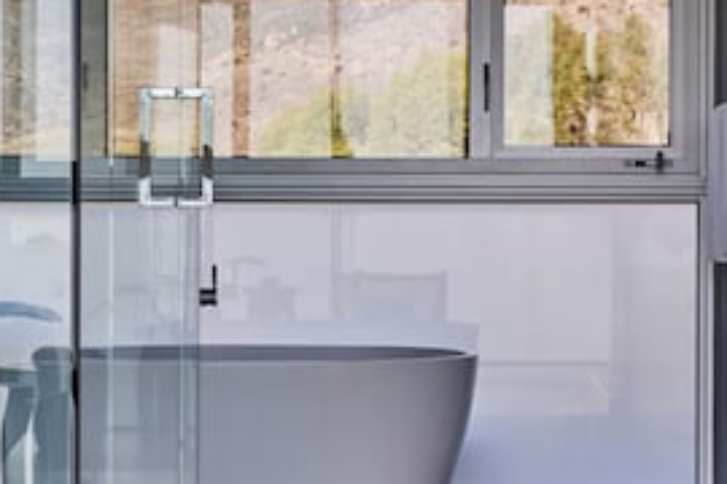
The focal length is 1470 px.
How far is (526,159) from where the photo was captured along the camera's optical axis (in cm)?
471

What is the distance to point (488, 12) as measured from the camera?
4.77 meters

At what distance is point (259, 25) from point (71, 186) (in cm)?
272

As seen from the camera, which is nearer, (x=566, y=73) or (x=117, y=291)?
(x=117, y=291)

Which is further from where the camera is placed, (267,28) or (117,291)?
(267,28)

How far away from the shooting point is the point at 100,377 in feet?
7.71

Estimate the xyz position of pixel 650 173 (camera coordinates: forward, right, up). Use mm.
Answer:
(4662, 921, 221)

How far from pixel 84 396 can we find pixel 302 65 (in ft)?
8.88

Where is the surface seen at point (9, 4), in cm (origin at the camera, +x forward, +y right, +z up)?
(237, -55, 37)

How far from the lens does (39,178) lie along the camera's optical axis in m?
2.29

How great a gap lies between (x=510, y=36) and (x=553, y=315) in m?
0.93

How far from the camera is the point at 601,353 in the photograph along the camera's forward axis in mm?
4675

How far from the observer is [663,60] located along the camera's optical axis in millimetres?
4749

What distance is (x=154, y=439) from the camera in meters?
2.66

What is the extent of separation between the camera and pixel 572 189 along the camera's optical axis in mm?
4674

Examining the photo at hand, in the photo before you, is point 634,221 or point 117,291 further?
point 634,221

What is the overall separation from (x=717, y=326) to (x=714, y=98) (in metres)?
0.74

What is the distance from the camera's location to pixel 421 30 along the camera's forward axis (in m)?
4.82

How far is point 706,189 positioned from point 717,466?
89 centimetres

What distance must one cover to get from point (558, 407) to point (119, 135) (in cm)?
254

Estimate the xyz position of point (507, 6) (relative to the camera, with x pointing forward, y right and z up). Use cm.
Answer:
(477, 47, 77)
